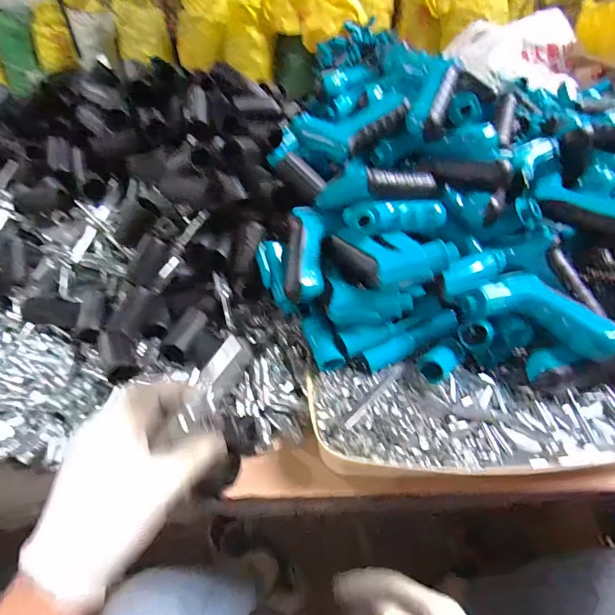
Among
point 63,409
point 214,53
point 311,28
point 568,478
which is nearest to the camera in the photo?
point 568,478

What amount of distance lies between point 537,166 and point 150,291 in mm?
526

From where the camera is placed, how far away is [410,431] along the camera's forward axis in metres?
0.38

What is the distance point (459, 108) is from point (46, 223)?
0.54m

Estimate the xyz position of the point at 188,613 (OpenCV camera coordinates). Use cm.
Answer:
(-13.4, 34.4, 43.7)

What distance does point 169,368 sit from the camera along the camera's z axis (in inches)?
17.64

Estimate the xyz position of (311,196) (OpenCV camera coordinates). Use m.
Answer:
(0.004, -0.134, 0.466)

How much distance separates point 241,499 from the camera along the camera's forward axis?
38.4cm

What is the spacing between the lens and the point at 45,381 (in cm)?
45.4

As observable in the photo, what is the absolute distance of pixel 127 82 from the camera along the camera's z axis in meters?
0.56

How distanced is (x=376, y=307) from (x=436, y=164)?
0.678 ft

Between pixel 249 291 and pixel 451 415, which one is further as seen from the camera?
pixel 249 291

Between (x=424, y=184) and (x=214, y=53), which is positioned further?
(x=214, y=53)

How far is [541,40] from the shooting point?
121.1cm

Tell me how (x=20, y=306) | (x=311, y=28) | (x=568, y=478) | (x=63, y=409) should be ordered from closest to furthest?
(x=568, y=478), (x=63, y=409), (x=20, y=306), (x=311, y=28)

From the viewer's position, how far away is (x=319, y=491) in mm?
383

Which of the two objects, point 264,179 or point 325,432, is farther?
point 264,179

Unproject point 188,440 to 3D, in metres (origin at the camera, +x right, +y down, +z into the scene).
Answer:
(-0.082, 0.091, 0.267)

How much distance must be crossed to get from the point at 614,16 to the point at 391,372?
1500mm

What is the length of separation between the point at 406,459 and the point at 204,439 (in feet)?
0.63

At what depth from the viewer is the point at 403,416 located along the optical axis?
388 mm

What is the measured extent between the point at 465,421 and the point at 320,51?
2269 millimetres

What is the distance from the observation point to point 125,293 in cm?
49.1
